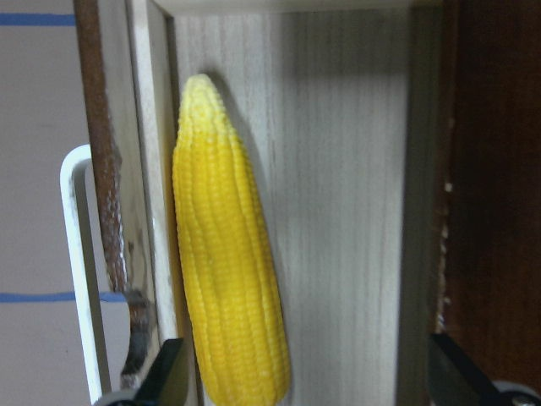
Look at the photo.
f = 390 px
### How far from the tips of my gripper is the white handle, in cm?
14.4

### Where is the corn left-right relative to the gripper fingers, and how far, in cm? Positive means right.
-3.6

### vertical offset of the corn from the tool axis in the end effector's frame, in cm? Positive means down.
-1.8

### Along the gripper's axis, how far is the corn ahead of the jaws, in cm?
4.6

